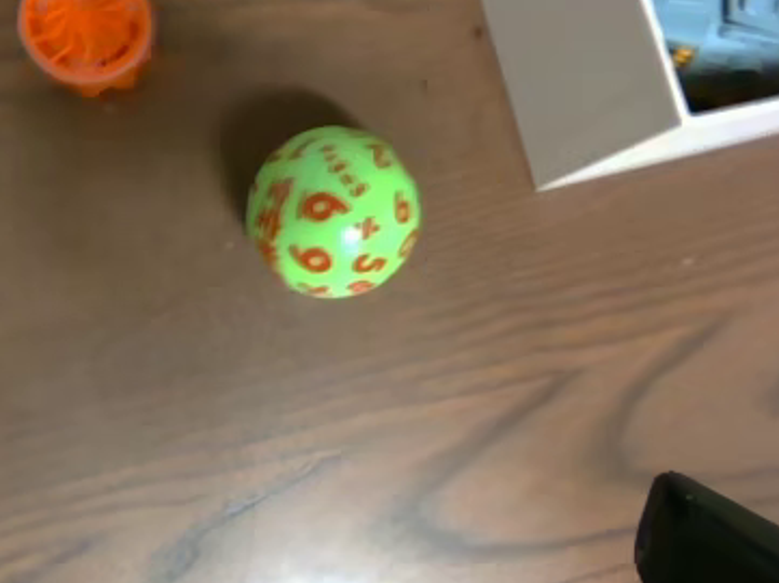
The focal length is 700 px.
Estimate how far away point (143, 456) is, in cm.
29.1
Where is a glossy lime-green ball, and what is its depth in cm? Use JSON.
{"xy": [335, 195], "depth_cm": 24.4}
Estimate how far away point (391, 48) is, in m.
0.32
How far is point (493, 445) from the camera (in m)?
0.31
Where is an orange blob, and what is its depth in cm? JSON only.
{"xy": [85, 16], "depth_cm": 28.3}
